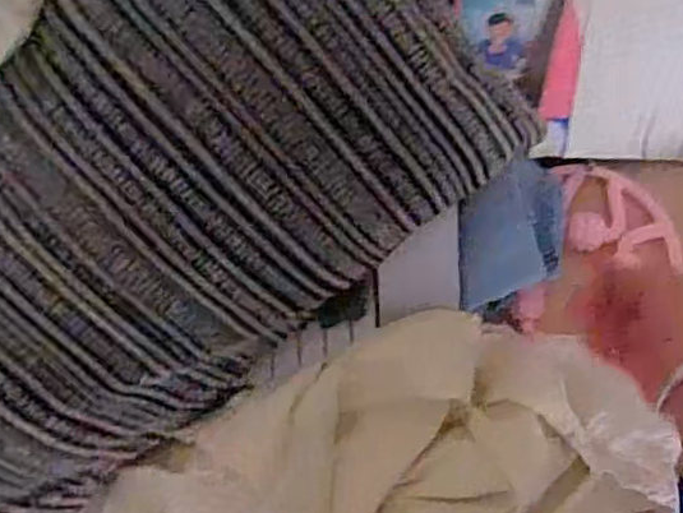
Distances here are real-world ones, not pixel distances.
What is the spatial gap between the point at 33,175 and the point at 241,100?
151mm

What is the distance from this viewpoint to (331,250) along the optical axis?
0.60 m

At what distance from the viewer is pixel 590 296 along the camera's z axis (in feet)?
2.41

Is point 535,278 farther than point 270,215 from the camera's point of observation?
Yes

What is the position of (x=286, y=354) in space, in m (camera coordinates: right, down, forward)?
(-0.046, 0.085, 0.689)

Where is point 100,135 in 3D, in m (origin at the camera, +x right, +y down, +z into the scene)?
(-0.155, -0.076, 0.570)

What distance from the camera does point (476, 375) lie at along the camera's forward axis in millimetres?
711

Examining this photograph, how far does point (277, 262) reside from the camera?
1.920 feet

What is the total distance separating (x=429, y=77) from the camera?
573 millimetres

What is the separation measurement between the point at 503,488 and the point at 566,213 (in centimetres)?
26.9

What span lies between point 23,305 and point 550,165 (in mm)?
464

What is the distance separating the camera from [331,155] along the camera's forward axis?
56.5cm

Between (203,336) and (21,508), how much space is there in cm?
19.9

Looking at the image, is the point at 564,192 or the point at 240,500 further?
the point at 564,192

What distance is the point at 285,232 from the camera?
1.895 feet

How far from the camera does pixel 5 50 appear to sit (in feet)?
1.87

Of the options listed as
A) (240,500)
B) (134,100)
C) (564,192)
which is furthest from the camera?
(564,192)

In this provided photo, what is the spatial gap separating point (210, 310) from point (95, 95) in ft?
0.52

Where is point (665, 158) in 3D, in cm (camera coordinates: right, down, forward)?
(32.2, -9.8, 76.6)

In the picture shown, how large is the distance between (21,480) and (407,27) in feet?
1.43

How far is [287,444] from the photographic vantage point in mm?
640

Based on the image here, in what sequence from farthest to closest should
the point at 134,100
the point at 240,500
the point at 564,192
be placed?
the point at 564,192 → the point at 240,500 → the point at 134,100

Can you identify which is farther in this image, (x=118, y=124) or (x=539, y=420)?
(x=539, y=420)
